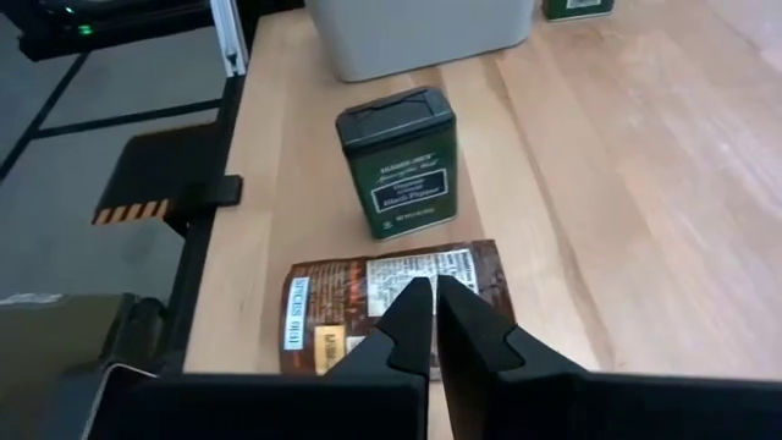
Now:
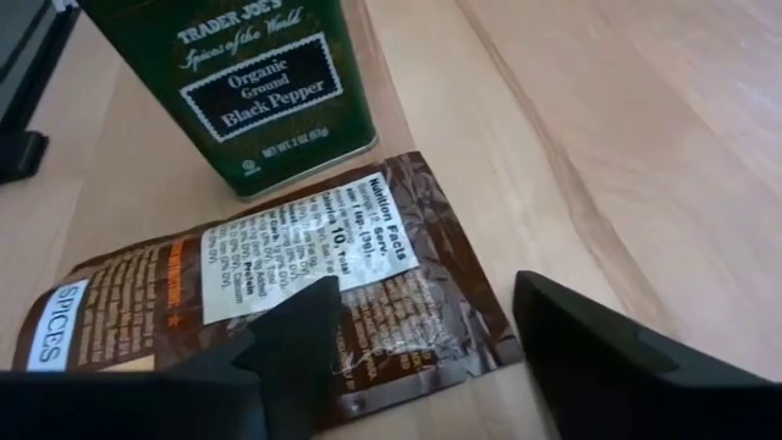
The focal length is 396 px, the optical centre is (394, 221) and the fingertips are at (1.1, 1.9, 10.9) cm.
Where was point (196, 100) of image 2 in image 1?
[375, 195]
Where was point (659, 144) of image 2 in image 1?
[621, 242]
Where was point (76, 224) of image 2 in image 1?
[277, 240]
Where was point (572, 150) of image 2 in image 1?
[572, 238]
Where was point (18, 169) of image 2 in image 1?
[231, 200]
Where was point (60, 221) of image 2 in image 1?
[266, 237]
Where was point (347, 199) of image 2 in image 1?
[448, 262]
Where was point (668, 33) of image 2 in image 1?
[643, 167]
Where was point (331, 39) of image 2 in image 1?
[449, 171]
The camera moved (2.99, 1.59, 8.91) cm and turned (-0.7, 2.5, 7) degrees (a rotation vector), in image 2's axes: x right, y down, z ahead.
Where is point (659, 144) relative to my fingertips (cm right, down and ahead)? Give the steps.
In image 1: (621, 242)
Lens distortion: small
Corrected for the turn = (621, 242) rotated by (0.7, -2.5, -7) degrees = (599, 211)
Parallax in y = 211 − 144 = 67 px
Pixels from centre = 211 − 221 = -10 px
Depth = (focal length × move down − pixels from centre × move ahead) ÷ parallax = (396 × 1.59 − (-10) × 8.91) ÷ 67 = (629.64 − (-89.1)) ÷ 67 = 718.74 ÷ 67 = 10.7 cm
Right of the camera = (x − centre x) × depth ÷ focal length = (659 − 394) × 10.7 ÷ 396 = 7.2 cm
Down from the camera = (y − centre y) × depth ÷ focal length = (144 − 221) × 10.7 ÷ 396 = -2.1 cm
From the fingertips = (right, down, depth) − fingertips = (7.2, -2.1, 10.7) − (1.1, 1.9, 10.9) = (6.1, -4.0, -0.2) cm
Would the fingertips close on that exact spot? no
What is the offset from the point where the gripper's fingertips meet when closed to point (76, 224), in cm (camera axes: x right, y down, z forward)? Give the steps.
In image 1: (277, 240)
Lens distortion: small
Corrected for the turn = (277, 240) rotated by (0.7, -2.5, -7) degrees = (261, 251)
Parallax in x = 261 − 76 = 185 px
Pixels from centre = 261 − 394 = -133 px
Depth = (focal length × move right − pixels from centre × move ahead) ÷ parallax = (396 × 2.99 − (-133) × 8.91) ÷ 185 = (1184.04 − (-1185.03)) ÷ 185 = 2369.07 ÷ 185 = 12.8 cm
Right of the camera = (x − centre x) × depth ÷ focal length = (76 − 394) × 12.8 ÷ 396 = -10.3 cm
Down from the camera = (y − centre y) × depth ÷ focal length = (224 − 221) × 12.8 ÷ 396 = 0.1 cm
From the fingertips = (right, down, depth) − fingertips = (-10.3, 0.1, 12.8) − (1.1, 1.9, 10.9) = (-11.4, -1.8, 1.9) cm
Would the fingertips close on that exact spot? no
